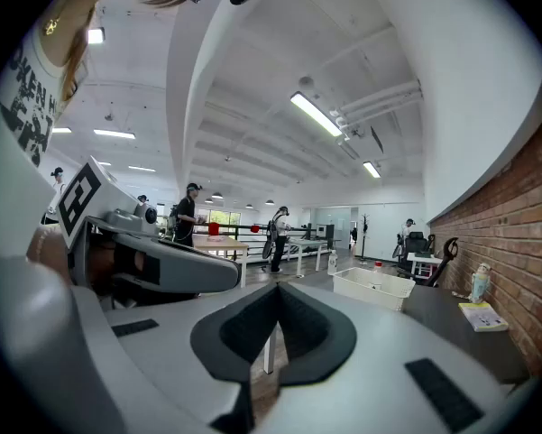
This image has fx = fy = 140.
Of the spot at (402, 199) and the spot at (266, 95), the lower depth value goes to the spot at (266, 95).
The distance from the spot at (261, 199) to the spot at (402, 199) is 580 centimetres.
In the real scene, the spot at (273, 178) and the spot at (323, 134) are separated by 337 centimetres, point to point.
